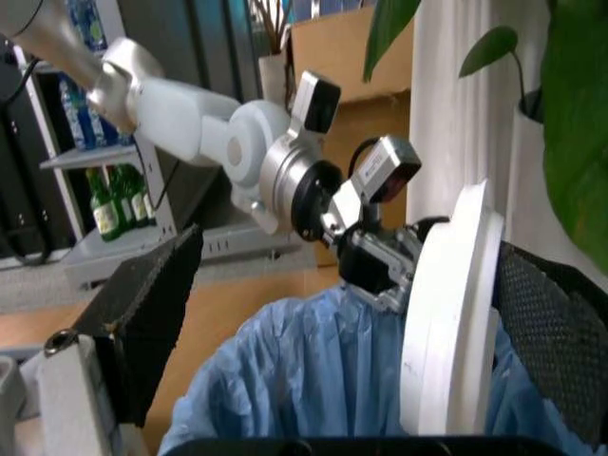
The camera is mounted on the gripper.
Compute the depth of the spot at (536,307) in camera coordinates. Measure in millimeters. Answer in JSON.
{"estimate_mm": 85}
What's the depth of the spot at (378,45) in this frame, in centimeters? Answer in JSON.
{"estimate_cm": 27.9}
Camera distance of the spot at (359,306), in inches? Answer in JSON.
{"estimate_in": 10.6}
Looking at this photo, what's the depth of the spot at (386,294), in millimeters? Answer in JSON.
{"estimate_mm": 264}
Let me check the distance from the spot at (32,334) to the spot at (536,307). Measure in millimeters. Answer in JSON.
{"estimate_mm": 1434}
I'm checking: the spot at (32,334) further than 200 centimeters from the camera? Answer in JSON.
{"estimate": false}
